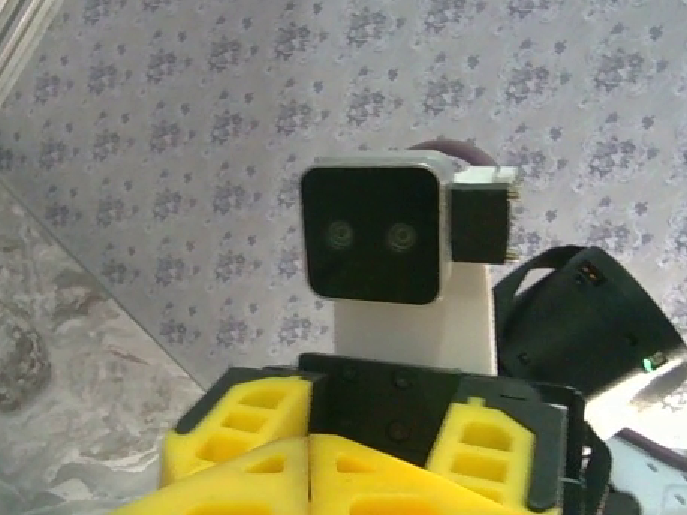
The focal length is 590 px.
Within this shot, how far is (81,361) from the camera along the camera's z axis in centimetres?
57.0

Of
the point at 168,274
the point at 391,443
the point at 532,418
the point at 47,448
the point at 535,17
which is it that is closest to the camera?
the point at 532,418

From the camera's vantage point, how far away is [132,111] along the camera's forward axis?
73.5 centimetres

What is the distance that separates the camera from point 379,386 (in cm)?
17.3

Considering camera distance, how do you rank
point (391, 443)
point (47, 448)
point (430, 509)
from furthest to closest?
point (47, 448) → point (391, 443) → point (430, 509)

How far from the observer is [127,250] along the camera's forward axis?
2.523 feet

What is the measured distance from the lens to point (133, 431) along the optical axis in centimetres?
55.2

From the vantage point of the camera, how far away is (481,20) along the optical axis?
63.1 cm

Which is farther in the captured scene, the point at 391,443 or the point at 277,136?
the point at 277,136

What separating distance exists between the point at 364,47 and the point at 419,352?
1.805 ft

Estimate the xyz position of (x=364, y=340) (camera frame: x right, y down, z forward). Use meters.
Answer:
(0.006, 0.026, 0.184)

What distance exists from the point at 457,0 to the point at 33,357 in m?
0.562

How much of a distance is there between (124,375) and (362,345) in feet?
1.603

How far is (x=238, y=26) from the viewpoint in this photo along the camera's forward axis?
2.252ft

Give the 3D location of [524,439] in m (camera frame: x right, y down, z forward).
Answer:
(0.039, 0.040, 0.132)

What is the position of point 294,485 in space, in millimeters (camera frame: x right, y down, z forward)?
(-6, 28, 73)

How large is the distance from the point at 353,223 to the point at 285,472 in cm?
9.9

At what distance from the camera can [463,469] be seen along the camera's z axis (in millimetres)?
125

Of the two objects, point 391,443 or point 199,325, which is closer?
point 391,443

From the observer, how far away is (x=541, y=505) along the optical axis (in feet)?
0.366

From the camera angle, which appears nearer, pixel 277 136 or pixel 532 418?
pixel 532 418

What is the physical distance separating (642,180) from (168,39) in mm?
565

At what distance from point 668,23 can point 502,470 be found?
24.33 inches
